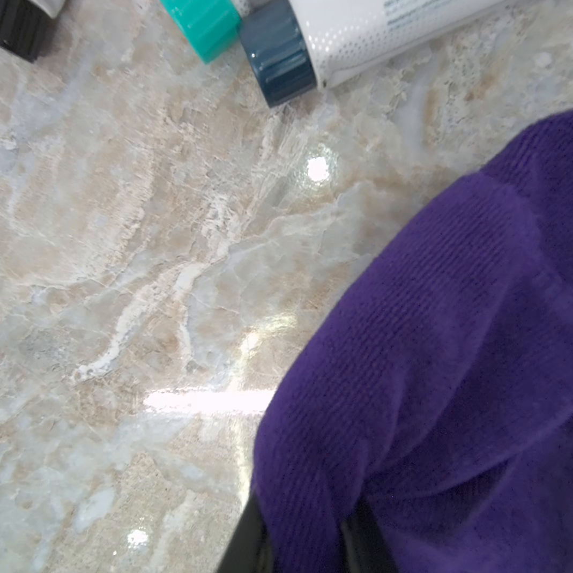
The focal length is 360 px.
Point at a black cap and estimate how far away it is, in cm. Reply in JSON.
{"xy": [268, 34], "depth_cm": 11.6}
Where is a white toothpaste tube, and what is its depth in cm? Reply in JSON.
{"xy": [350, 14], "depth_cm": 11.5}
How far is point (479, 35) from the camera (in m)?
0.13
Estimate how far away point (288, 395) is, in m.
0.08
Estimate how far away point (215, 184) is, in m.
0.16
